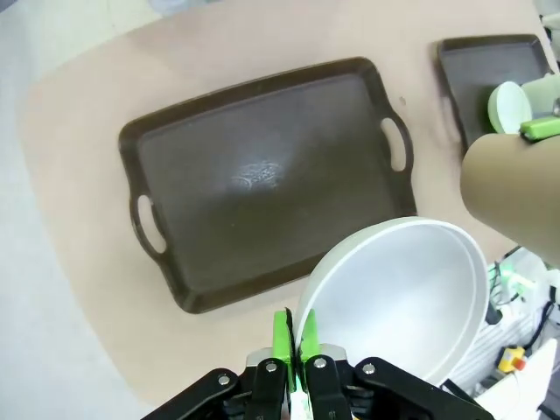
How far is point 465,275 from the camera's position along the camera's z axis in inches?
6.35

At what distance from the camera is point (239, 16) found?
0.413 m

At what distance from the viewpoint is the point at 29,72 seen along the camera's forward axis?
341mm

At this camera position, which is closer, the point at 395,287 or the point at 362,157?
the point at 395,287

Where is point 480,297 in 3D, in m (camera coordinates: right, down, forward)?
(0.123, 0.048, 0.158)

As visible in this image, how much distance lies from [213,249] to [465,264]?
1.173ft

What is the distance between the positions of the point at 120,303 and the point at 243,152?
0.960 ft

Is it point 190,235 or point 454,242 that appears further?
point 190,235

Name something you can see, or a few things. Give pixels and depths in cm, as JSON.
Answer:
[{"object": "white bowl", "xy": [402, 297], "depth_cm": 17.3}]

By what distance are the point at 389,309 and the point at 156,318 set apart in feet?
1.267

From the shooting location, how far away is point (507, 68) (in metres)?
0.503

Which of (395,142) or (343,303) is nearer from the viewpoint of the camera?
(343,303)

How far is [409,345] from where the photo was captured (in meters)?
0.176

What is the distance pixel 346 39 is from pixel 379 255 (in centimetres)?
44.0

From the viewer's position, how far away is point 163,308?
0.450m

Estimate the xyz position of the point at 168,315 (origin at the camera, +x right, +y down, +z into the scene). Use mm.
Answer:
(-163, 152, 455)

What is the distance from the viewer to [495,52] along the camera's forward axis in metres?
0.490

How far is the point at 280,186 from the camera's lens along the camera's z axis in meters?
0.466
